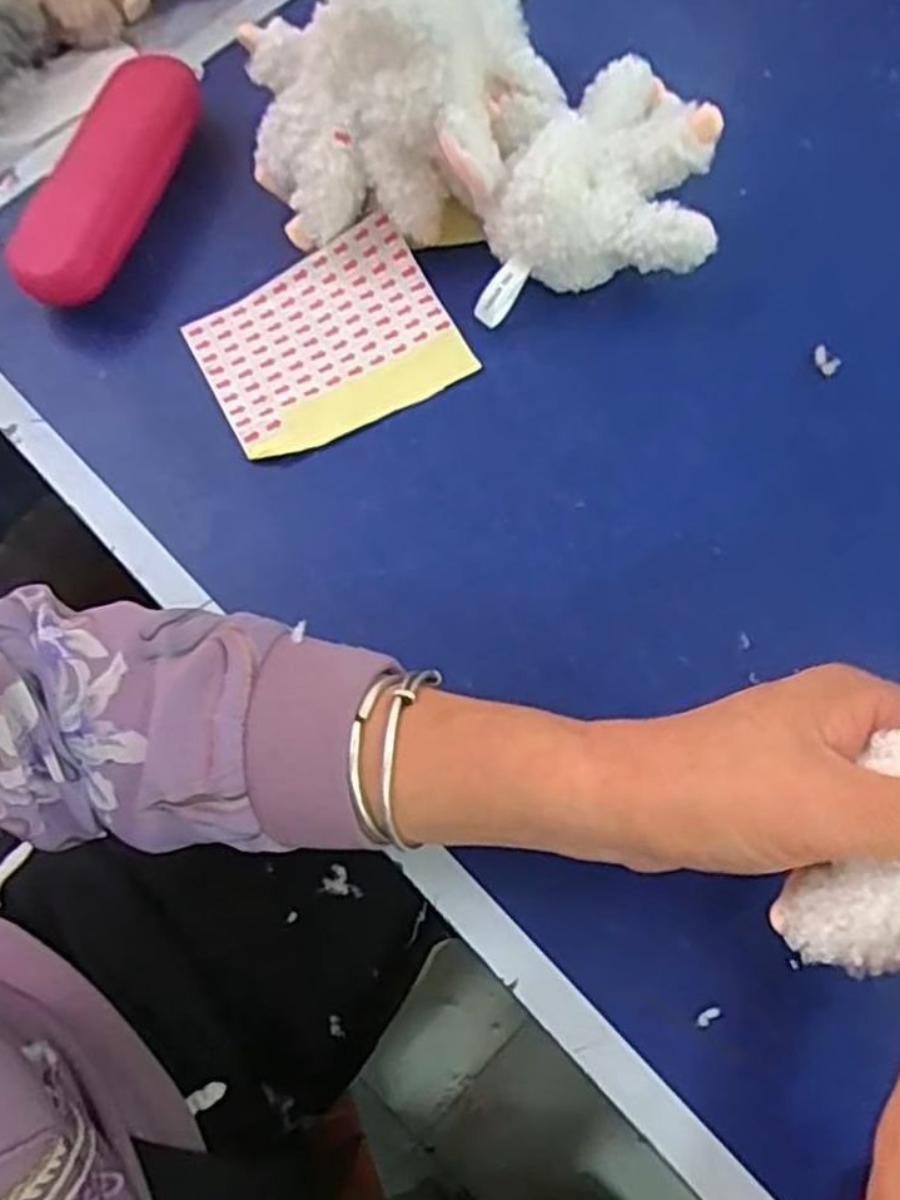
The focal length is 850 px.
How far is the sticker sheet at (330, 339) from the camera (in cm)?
41.9
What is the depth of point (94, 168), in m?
0.425
